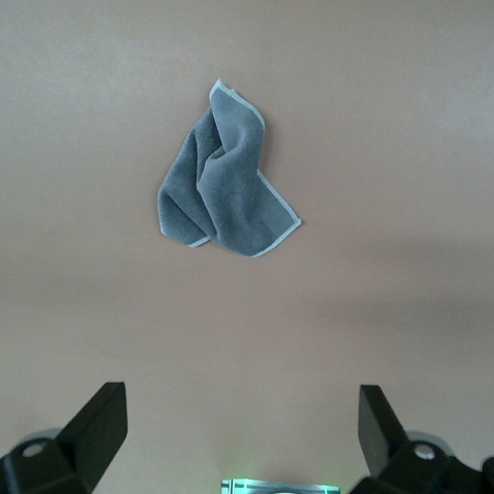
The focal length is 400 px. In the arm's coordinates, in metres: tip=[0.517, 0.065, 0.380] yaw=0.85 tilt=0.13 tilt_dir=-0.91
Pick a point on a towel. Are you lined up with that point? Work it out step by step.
Towel: pixel (224, 191)
Spot straight below the gripper: (268, 225)
Gap right in the image ≈ -0.053 m
Gap up in the image ≈ 0.049 m
Image right, in the arm's axes = (cos(yaw), sin(yaw)) = (cos(0.85), sin(0.85)) = (0.660, 0.751)
Image up, in the arm's axes = (-sin(yaw), cos(yaw)) = (-0.751, 0.660)
Move = gap right × image right + gap up × image up = -0.053 × (0.660, 0.751) + 0.049 × (-0.751, 0.660) = (-0.072, -0.007) m
New position = tip + move = (0.517, 0.065) + (-0.072, -0.007) = (0.445, 0.058) m
Distance to move = √((-0.072)² + (-0.007)²) = 0.072 m
Lined up (within 0.02 m)? 0.072 ≥ 0.02, so no
